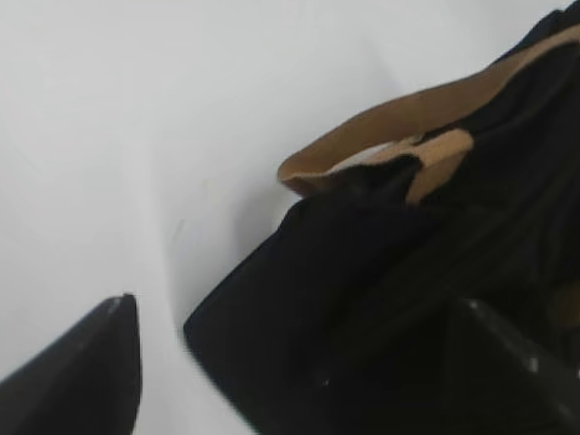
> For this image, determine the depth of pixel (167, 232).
36.0 cm
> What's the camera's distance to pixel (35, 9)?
40.7 cm
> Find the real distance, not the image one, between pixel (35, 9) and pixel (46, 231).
16.7 cm
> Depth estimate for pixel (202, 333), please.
30.1 cm
